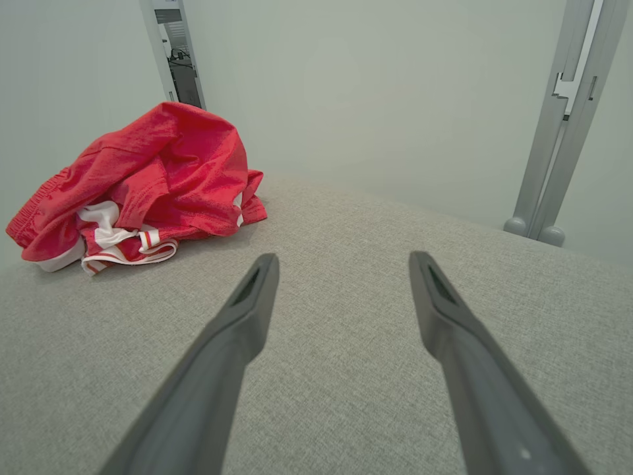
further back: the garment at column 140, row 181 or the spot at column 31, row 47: the spot at column 31, row 47
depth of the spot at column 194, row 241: 37.5 centimetres
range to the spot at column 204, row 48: 97.7 centimetres
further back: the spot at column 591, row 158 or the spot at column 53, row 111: the spot at column 53, row 111
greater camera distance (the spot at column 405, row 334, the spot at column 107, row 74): the spot at column 107, row 74
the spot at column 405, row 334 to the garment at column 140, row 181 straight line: 28.1 centimetres
